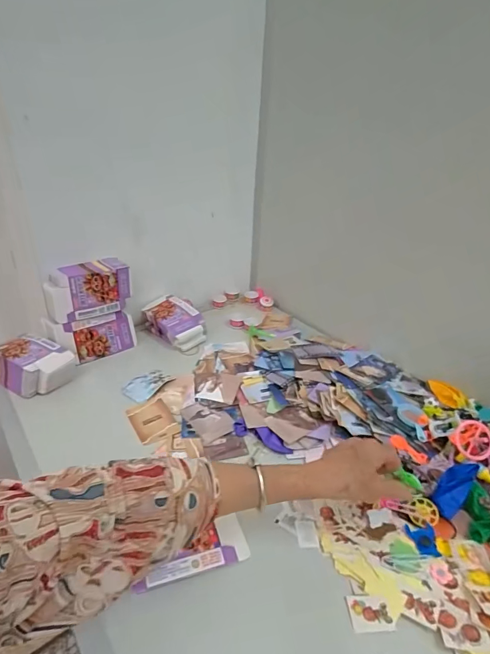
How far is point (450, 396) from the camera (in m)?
0.653
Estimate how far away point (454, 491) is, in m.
0.475
